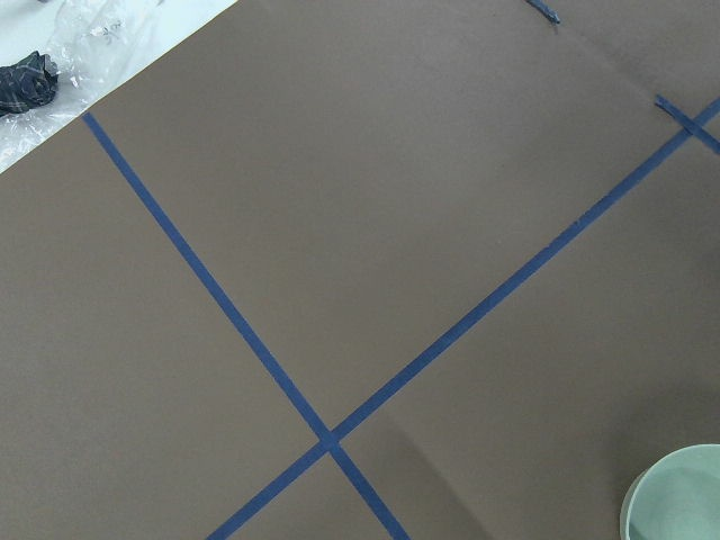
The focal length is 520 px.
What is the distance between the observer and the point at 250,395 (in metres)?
0.416

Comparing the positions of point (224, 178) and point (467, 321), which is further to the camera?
point (224, 178)

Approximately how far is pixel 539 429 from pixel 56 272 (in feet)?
1.402

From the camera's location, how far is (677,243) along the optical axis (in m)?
0.416

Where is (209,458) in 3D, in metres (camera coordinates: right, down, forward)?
(-0.116, 0.143, 0.404)

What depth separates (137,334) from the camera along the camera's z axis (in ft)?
1.448

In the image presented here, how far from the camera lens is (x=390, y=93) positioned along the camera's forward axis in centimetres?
48.5

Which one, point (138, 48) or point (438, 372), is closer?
point (438, 372)

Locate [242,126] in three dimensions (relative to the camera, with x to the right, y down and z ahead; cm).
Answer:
(-11.1, -13.8, 49.2)

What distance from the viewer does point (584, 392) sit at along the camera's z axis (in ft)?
1.280

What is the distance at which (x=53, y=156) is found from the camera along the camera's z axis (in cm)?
50.5

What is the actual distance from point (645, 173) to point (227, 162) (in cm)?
36.3

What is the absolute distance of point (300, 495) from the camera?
1.277 feet

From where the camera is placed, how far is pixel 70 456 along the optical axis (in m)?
0.416

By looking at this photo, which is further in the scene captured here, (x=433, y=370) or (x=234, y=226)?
(x=234, y=226)

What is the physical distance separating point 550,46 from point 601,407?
12.72 inches

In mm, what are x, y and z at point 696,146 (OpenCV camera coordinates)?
(283, -106, 438)

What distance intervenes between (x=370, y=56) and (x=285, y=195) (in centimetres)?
16.1

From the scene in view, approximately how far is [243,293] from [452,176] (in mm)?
206

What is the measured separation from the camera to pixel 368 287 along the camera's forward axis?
0.432 meters

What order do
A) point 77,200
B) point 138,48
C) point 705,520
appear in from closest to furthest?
1. point 705,520
2. point 77,200
3. point 138,48

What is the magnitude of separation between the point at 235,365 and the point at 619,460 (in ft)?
0.975

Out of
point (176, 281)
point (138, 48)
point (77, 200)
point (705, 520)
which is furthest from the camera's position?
point (138, 48)
